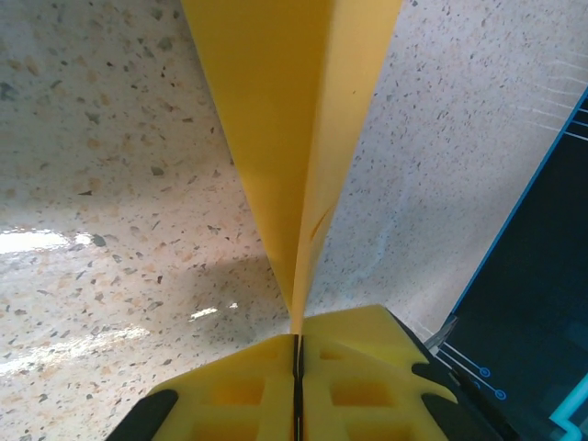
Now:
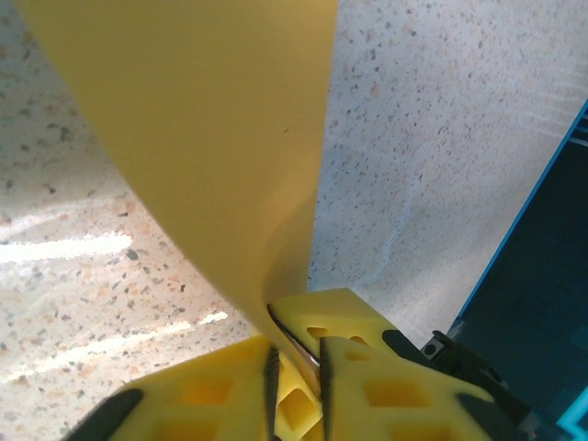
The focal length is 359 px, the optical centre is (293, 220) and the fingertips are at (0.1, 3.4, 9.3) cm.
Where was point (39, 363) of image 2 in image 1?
out of view
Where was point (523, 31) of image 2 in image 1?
[527, 12]
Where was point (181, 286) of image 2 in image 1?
[158, 277]
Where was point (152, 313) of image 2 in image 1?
[124, 307]
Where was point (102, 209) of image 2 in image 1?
[59, 185]
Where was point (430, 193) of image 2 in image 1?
[428, 182]
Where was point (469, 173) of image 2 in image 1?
[468, 163]
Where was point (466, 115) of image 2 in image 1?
[466, 100]
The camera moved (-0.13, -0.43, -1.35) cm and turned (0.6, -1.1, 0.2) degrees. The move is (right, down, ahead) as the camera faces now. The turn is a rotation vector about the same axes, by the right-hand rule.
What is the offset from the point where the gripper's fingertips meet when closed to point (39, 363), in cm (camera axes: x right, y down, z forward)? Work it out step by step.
Same point in image 1: out of view, so can't triangulate
Depth by eye ≈ 11.5 cm
Right of the camera ≈ -8.3 cm
Down from the camera ≈ 4.7 cm
Offset = (right, down, depth) - fingertips = (-8.3, 4.7, 11.5) - (0.1, 3.4, 9.3) = (-8.4, 1.3, 2.2) cm
Between the fingers? no
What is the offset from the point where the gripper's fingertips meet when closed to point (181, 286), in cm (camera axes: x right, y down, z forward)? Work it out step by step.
Same point in image 1: (158, 277)
Lens distortion: small
Corrected for the turn = (158, 277) rotated by (-0.6, 1.1, -0.2) degrees = (166, 281)
Disparity in x = 166 - 181 = -15 px
Pixels from centre = 166 - 293 = -127 px
Depth = (focal length · move right - pixels from centre · move ahead) / disparity = (359 · (-0.13) - (-127) · (-1.35)) / (-15) = (-46.67 - 171.45) / (-15) = -218.12 / (-15) = 14.5 cm
Right of the camera = (x - centre x) · depth / focal length = (181 - 293) · 14.5 / 359 = -4.5 cm
Down from the camera = (y - centre y) · depth / focal length = (286 - 220) · 14.5 / 359 = 2.7 cm
Offset = (right, down, depth) - fingertips = (-4.5, 2.7, 14.5) - (0.1, 3.4, 9.3) = (-4.6, -0.7, 5.2) cm
Between the fingers? no
